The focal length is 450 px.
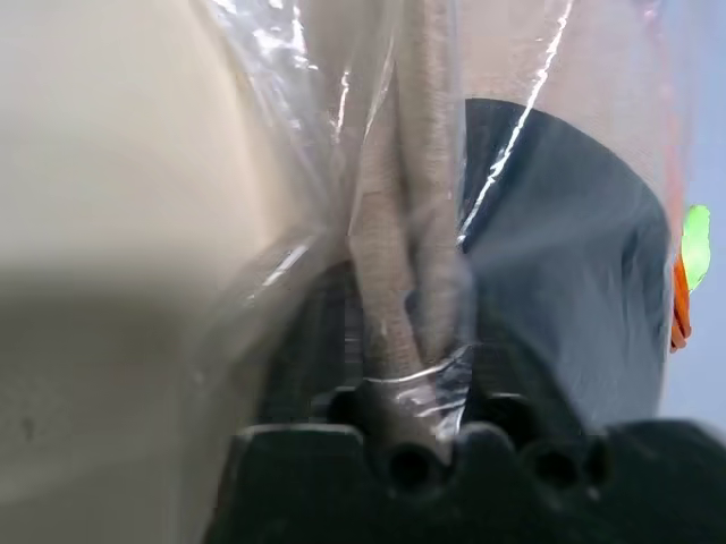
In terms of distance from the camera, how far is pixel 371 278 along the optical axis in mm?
81

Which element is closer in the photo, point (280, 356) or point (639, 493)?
point (639, 493)

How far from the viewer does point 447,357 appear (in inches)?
2.91

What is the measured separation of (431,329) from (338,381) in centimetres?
1.9

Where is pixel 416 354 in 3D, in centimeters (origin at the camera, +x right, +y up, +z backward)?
(1.0, -1.4, -7.5)

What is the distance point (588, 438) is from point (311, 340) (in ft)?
0.14

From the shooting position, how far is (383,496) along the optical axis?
0.171 feet

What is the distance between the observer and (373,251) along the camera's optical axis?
8.2 cm

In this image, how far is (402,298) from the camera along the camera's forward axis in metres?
0.08

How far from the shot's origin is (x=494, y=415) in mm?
69

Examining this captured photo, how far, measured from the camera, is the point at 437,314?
77 millimetres

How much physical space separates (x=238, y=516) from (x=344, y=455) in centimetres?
1.4

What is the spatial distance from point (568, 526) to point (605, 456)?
0.01 metres

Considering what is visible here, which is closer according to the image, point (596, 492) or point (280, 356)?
point (596, 492)

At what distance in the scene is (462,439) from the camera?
61 mm

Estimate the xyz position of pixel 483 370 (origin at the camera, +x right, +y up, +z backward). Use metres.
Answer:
(0.020, -0.016, -0.071)

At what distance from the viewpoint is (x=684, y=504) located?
0.05 meters

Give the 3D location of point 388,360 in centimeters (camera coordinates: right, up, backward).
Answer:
(0.5, -1.5, -7.3)

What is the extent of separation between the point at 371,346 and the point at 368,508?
28 mm

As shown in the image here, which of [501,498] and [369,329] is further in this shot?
[369,329]
